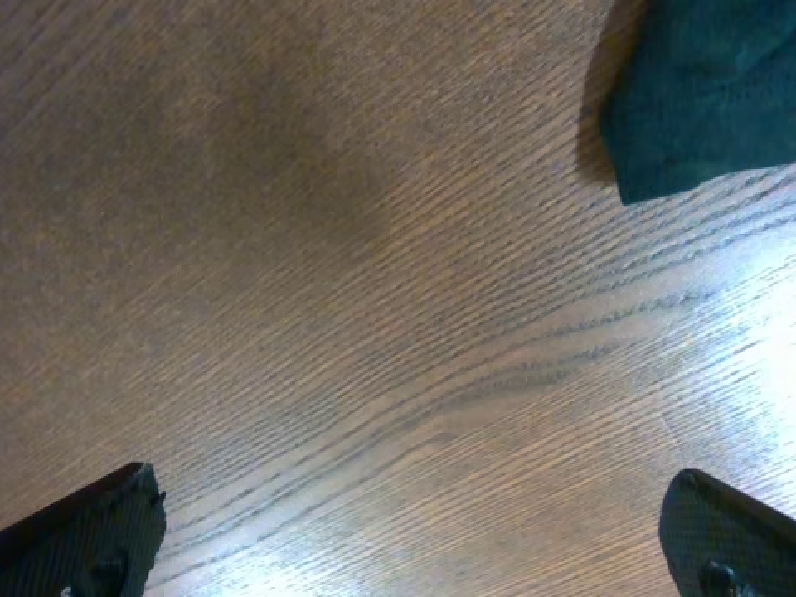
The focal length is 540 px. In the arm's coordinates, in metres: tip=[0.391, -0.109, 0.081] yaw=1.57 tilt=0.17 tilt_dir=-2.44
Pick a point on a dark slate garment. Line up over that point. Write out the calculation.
Dark slate garment: pixel (768, 82)
Spot straight below the gripper: (442, 323)
Gap right in the picture ≈ 0.086 m
Gap up in the picture ≈ 0.074 m
Picture right, in the arm's axes = (cos(yaw), sin(yaw)) = (cos(1.57), sin(1.57)) = (0.001, 1.000)
Picture up, in the arm's axes = (-sin(yaw), cos(yaw)) = (-1.000, 0.001)
Move = gap right × picture right + gap up × picture up = 0.086 × (0.001, 1.000) + 0.074 × (-1.000, 0.001) = (-0.074, 0.086) m
Target = tip + move = (0.391, -0.109) + (-0.074, 0.086) = (0.317, -0.023) m
Length of the move = √((-0.074)² + 0.086²) = 0.113 m
Lined up before the move (within 0.02 m)? 0.113 ≥ 0.02, so no
